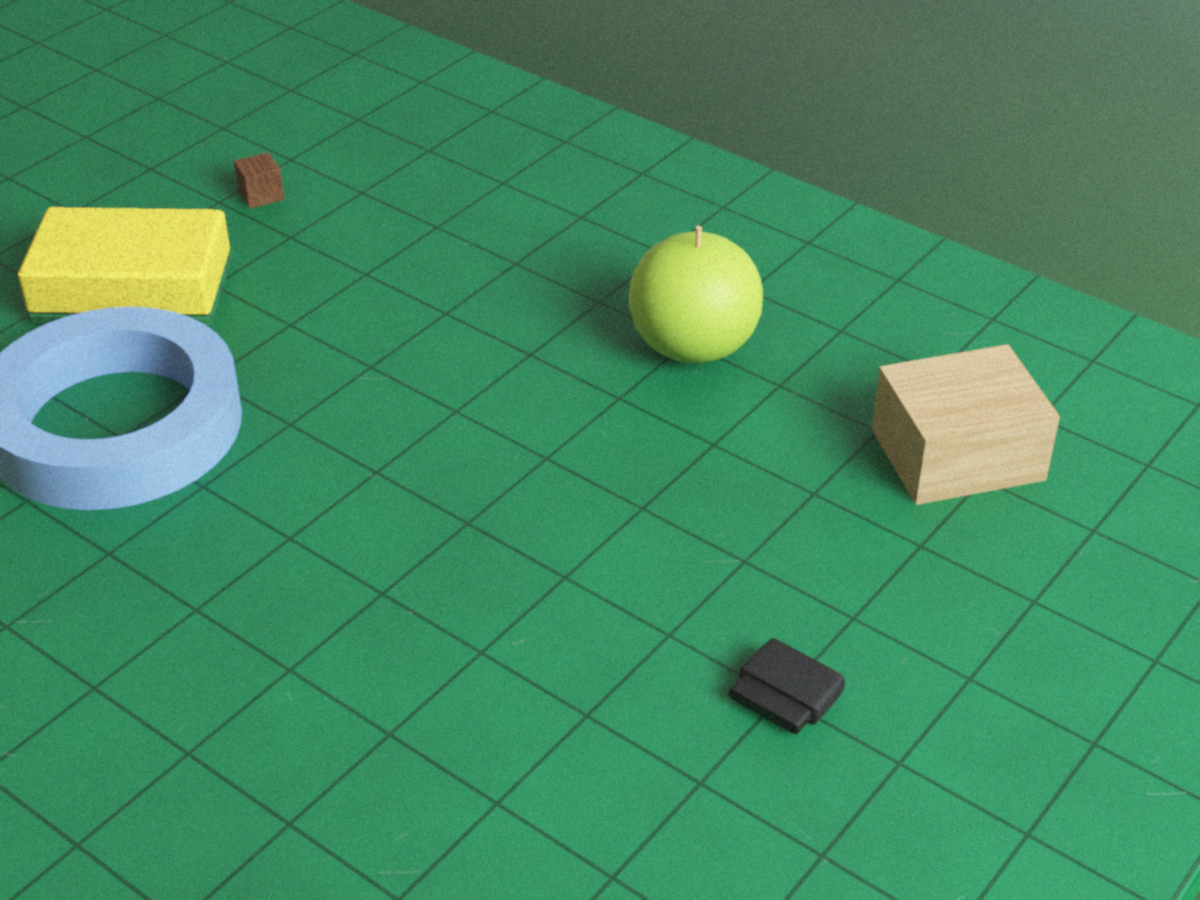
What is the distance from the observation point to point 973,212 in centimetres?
112.1

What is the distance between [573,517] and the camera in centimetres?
77.1

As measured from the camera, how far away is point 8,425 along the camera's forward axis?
0.779 m

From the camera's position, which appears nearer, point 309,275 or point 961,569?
point 961,569

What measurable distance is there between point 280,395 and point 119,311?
84 mm

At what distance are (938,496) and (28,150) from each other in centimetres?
52.9

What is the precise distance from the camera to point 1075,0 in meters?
1.002

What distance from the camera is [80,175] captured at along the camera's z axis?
0.970 metres

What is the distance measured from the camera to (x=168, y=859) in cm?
64.0

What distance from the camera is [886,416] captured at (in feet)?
2.603

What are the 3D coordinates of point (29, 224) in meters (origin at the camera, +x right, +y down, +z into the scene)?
(-0.290, -0.115, 0.936)

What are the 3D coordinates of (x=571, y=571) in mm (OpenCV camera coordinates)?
(-12, 49, 747)

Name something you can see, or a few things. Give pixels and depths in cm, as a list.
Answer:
- plug (787,686): 68.6 cm

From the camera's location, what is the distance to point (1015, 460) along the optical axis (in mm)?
776

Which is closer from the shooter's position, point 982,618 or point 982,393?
point 982,618

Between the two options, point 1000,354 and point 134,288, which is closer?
point 1000,354

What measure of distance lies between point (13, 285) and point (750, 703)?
43.7cm

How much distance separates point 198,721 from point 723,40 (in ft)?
2.126
